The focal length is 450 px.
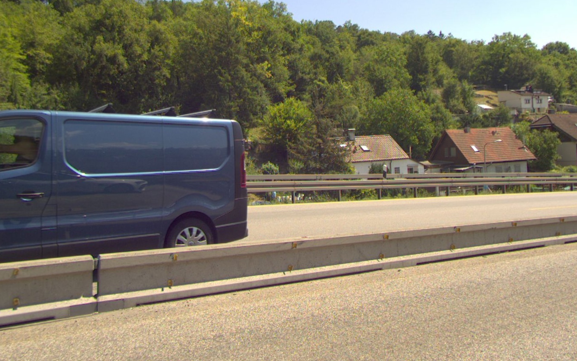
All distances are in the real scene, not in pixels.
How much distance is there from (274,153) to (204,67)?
70665 millimetres

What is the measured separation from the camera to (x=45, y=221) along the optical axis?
4.70 metres

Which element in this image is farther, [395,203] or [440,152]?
[440,152]

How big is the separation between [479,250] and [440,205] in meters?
7.02

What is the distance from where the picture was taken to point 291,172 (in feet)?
21.6

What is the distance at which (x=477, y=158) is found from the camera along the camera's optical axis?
60872 millimetres

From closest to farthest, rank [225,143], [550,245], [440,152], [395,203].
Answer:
[225,143]
[550,245]
[395,203]
[440,152]

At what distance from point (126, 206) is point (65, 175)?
803 mm

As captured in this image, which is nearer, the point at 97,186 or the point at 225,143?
the point at 97,186

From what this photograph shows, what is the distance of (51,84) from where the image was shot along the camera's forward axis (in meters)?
65.6

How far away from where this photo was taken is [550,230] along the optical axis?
8.79 meters

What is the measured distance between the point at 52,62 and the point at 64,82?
8.26 metres

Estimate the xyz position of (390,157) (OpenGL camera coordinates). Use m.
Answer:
(12.61, 2.79, -57.16)

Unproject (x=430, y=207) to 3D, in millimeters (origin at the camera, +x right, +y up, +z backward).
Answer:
(4141, -740, -13570)

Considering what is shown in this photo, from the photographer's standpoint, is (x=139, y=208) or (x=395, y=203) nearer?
(x=139, y=208)

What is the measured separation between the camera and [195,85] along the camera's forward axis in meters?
74.5

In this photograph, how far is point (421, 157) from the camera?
67.2m

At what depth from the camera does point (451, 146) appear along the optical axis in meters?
63.9

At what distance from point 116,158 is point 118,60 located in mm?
63519

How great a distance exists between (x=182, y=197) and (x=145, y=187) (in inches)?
20.2

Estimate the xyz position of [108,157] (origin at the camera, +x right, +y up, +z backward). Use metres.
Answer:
(-2.57, 0.31, -6.14)

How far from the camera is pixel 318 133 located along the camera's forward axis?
1762 inches

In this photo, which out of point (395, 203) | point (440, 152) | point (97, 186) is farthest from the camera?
point (440, 152)
